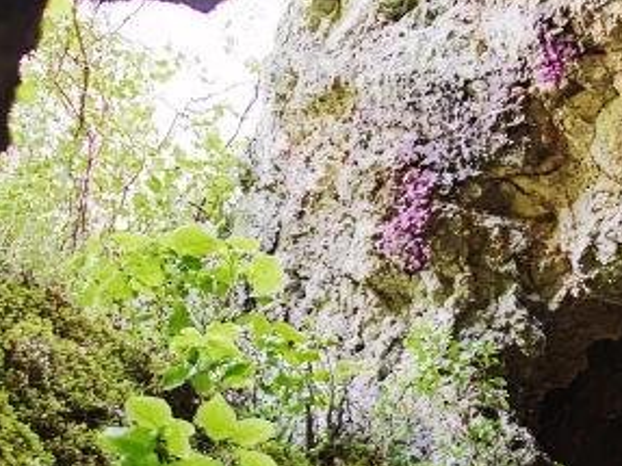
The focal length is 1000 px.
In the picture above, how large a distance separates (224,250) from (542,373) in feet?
13.1

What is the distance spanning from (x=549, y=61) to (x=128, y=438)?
456 centimetres

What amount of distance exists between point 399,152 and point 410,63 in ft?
2.11

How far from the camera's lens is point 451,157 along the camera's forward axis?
21.5ft

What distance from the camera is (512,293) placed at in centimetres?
640

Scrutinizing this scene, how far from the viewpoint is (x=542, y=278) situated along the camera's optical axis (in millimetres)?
6425

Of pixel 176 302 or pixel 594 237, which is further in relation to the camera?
pixel 594 237

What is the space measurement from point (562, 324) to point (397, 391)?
1.17m

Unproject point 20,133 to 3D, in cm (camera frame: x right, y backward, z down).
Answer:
(-189, -679, -66)

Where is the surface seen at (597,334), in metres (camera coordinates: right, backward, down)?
(1.90, -6.50, 0.67)

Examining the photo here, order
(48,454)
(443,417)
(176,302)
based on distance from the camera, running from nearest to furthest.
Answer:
(176,302) < (48,454) < (443,417)

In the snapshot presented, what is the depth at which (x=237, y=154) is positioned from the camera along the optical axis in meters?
8.66

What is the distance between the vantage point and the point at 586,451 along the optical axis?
728 cm

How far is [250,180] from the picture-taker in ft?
27.6

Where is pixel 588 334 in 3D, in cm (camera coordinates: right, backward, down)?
(184, -650, 67)

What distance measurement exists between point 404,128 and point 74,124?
2.18 m

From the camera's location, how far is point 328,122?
24.6 feet

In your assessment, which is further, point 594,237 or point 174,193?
point 174,193

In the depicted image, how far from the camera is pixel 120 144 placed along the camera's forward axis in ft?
23.4

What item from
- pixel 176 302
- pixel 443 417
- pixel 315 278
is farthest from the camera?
pixel 315 278

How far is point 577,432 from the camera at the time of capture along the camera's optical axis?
7179 mm

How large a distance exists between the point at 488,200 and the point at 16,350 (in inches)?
133

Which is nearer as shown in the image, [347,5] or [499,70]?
[499,70]
